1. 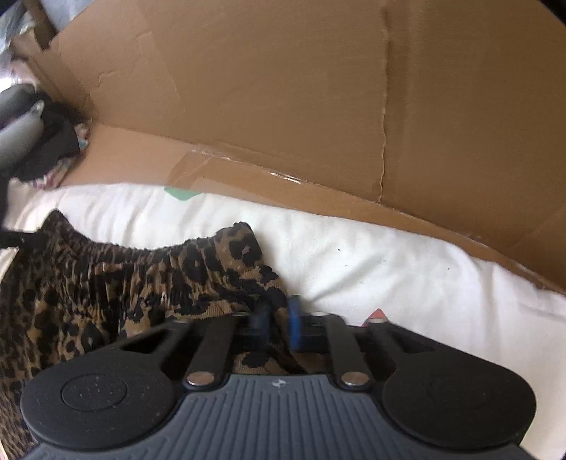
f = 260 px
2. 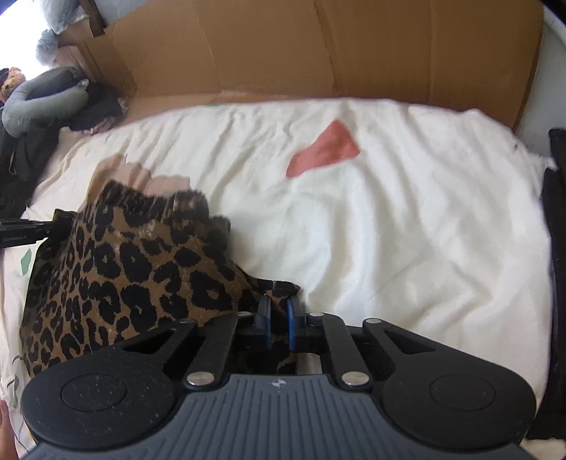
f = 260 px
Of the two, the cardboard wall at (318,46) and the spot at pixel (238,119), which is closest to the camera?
the cardboard wall at (318,46)

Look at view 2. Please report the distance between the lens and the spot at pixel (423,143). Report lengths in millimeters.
192mm

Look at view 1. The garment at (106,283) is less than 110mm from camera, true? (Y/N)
N

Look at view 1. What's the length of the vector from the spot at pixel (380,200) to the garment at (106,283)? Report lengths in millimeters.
214mm

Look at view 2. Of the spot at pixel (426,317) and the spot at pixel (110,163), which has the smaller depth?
the spot at pixel (426,317)

